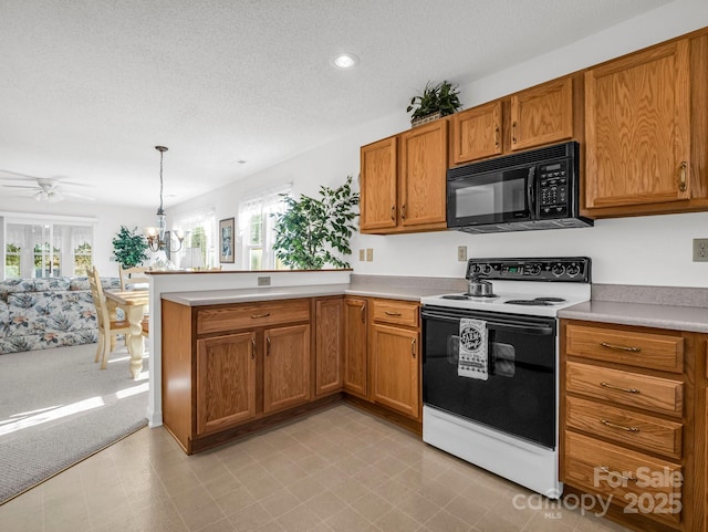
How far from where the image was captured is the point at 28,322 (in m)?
4.35

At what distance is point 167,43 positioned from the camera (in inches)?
87.6

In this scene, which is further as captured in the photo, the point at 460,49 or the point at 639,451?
the point at 460,49

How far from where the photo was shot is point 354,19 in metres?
2.01

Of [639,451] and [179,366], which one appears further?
[179,366]

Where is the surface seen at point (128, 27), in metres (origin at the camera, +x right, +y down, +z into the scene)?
(-1.31, -1.39, 2.06)

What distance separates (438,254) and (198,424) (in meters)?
2.07

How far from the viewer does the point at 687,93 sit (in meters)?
1.58

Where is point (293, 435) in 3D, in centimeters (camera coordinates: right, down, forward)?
(-41, 114, 240)

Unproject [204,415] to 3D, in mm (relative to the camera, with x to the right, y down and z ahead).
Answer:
(-899, 896, 2133)

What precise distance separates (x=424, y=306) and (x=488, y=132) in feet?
3.89

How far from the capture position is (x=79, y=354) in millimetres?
4293

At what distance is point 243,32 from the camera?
2125mm

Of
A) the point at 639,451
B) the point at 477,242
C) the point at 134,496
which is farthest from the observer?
the point at 477,242

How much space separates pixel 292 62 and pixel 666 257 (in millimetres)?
2542

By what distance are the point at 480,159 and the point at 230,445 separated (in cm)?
244

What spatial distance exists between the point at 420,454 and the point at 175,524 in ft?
4.36

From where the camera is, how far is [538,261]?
7.48 feet

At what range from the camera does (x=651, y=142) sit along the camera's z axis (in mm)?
1677

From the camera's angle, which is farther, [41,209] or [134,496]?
[41,209]

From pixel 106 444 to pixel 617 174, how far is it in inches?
131

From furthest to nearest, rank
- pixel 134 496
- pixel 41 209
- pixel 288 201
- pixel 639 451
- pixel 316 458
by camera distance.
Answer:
pixel 41 209 → pixel 288 201 → pixel 316 458 → pixel 134 496 → pixel 639 451

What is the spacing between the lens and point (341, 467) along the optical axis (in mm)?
2018
